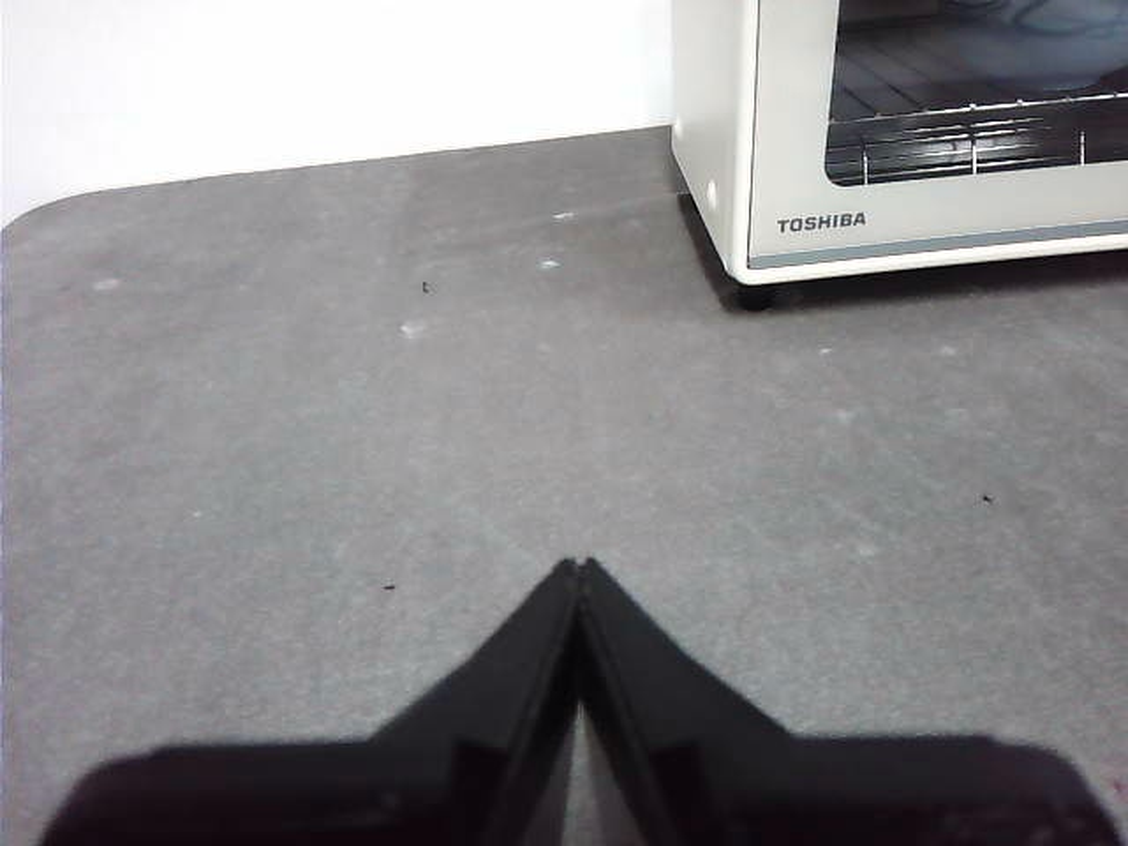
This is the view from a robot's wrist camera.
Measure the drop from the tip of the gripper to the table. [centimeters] 11.1 cm
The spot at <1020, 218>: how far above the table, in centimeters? 4.5 cm
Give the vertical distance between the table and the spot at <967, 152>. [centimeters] 7.9 cm
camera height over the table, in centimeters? 20.8 cm
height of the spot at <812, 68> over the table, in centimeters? 12.2 cm
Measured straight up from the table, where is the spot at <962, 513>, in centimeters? 0.0 cm
